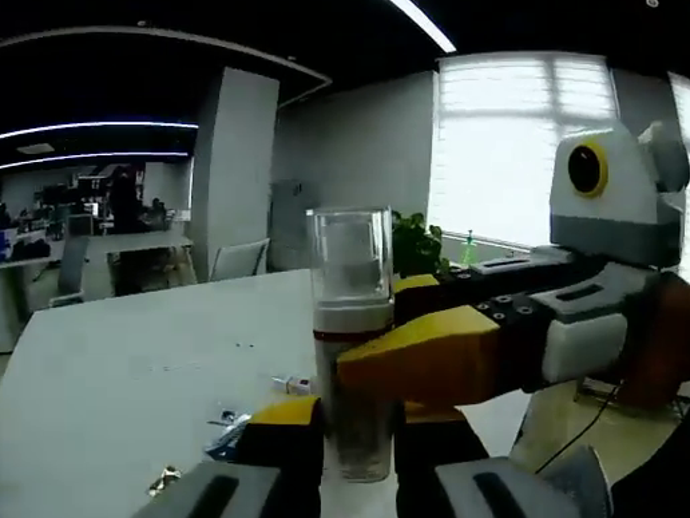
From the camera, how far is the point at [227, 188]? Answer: 271.2 cm
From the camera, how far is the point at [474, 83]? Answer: 206.8 cm
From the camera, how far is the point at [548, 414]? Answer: 128.9 cm
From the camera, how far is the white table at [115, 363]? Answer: 45.6 cm
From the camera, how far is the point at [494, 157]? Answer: 207.8 cm
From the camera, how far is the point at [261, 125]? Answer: 281.0 cm
